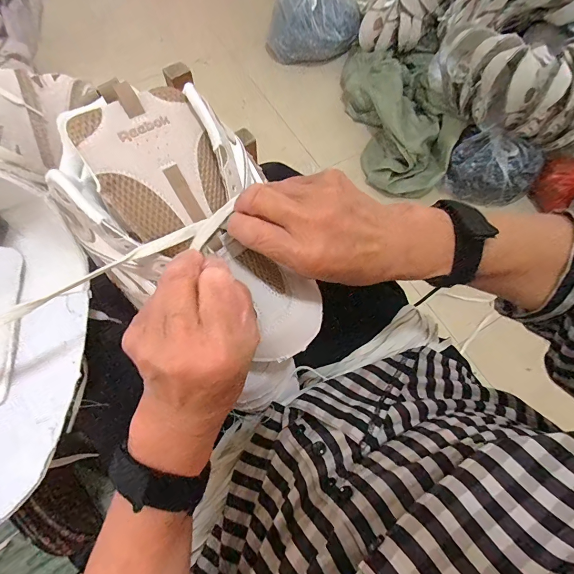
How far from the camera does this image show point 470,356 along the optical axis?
32.38 inches

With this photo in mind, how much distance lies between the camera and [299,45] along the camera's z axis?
1133 mm

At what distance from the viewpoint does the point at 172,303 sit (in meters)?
0.18

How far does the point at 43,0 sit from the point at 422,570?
6.387ft

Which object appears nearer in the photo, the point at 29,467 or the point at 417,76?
the point at 29,467

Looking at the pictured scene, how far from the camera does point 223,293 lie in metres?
0.18

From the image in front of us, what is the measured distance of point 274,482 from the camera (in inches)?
11.76

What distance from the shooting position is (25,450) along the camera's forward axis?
0.26 m

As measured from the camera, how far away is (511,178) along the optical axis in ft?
2.99

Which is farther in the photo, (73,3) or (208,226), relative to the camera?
(73,3)

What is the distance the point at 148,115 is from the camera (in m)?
0.23

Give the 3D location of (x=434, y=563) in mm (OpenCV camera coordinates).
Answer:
(72, 135, 171)

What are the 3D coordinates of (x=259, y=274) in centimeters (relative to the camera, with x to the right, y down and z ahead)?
(-1.9, -0.9, 24.9)

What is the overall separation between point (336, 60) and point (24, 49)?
3.180 feet

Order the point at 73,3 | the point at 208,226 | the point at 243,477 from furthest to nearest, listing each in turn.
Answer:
1. the point at 73,3
2. the point at 243,477
3. the point at 208,226

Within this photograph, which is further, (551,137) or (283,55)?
(283,55)

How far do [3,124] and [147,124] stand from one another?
21.5 cm

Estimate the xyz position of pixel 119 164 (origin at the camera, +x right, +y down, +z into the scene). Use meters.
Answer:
(-0.106, -0.077, 0.221)

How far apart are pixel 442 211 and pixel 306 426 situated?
217mm

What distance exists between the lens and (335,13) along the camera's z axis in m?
1.11

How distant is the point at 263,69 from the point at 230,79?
0.391 ft

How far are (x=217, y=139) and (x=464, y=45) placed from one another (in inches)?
35.16

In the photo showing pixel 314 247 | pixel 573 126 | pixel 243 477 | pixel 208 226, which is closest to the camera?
pixel 314 247
